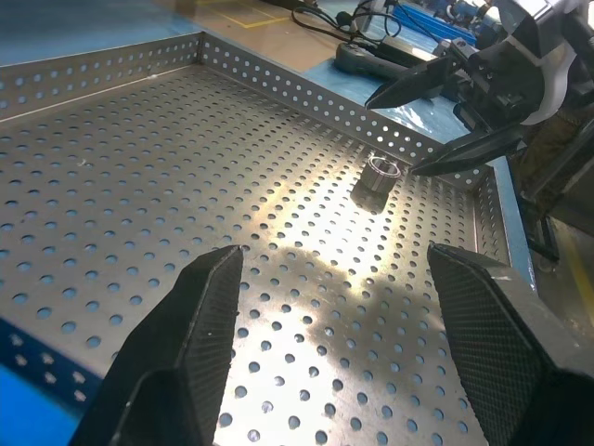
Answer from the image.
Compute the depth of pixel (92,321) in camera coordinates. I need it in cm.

17.9 cm

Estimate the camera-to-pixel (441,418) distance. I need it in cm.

20.1 cm

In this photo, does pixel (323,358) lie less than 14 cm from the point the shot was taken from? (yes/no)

no

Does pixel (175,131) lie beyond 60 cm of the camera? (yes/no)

no

